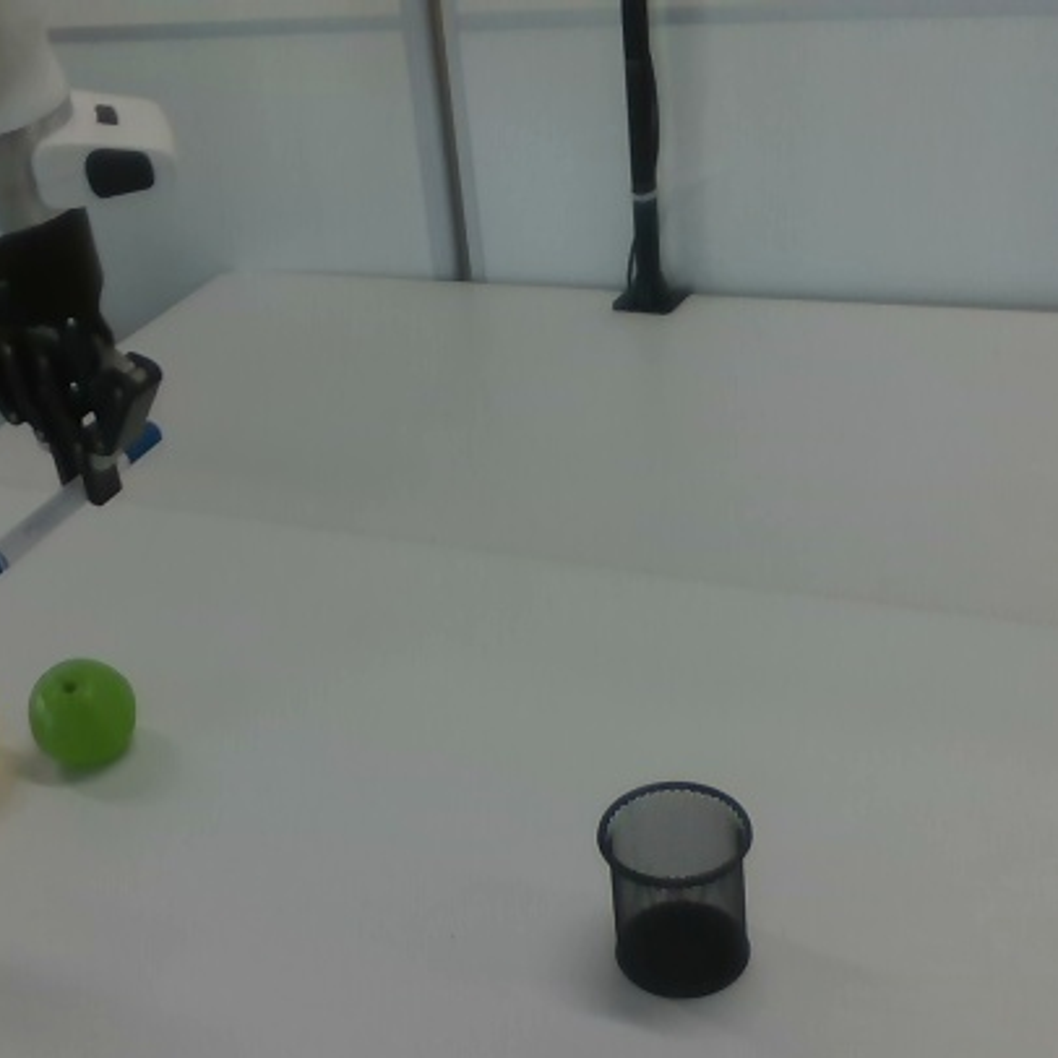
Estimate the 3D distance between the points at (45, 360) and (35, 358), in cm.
0.7
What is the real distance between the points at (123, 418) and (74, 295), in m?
0.069
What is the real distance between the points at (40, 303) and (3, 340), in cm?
5.8
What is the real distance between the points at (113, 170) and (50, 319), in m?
0.084
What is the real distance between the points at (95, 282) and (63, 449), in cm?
11.6
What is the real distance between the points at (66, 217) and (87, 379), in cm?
8.6
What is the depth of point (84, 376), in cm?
83.1
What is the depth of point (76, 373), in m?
0.830
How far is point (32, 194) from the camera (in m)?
0.751
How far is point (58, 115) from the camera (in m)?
0.748
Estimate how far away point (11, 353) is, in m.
0.835
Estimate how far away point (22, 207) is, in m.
0.752
